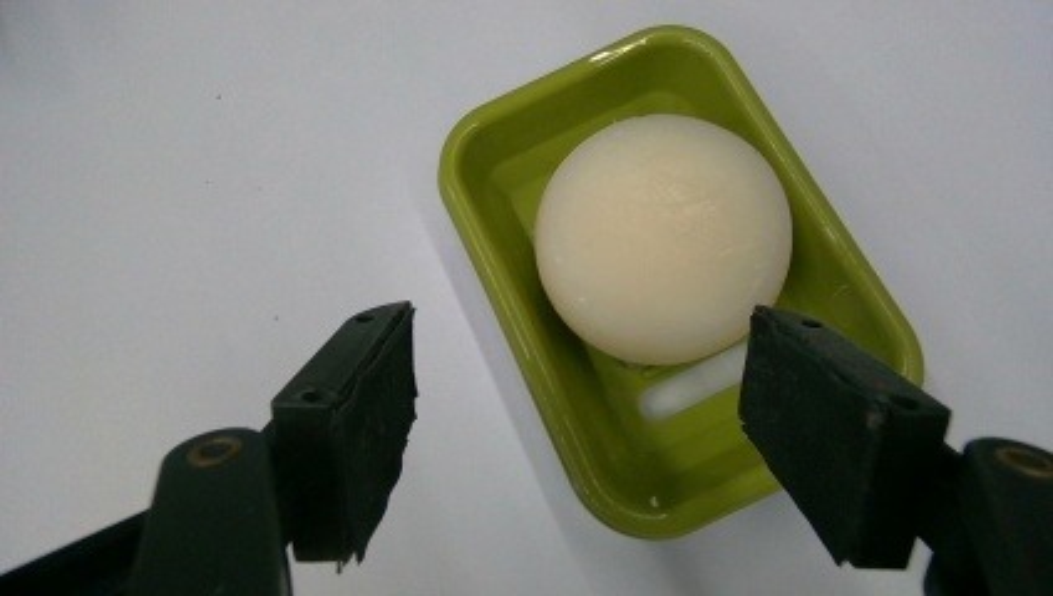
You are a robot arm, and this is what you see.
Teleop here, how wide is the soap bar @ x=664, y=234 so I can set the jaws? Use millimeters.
64 mm or so.

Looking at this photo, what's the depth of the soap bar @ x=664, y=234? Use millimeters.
Depth: 132 mm.

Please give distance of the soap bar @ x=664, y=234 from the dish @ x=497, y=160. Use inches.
They're about 2.5 in apart.

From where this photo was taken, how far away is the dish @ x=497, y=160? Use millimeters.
Roughly 171 mm from the viewpoint.

